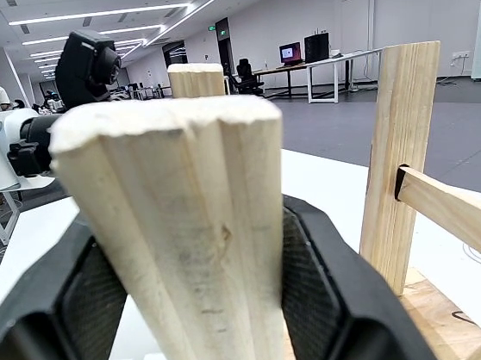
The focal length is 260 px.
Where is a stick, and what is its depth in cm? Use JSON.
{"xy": [173, 179], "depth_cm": 5.8}
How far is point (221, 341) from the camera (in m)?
0.08
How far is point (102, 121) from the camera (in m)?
0.06
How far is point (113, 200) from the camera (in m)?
0.06
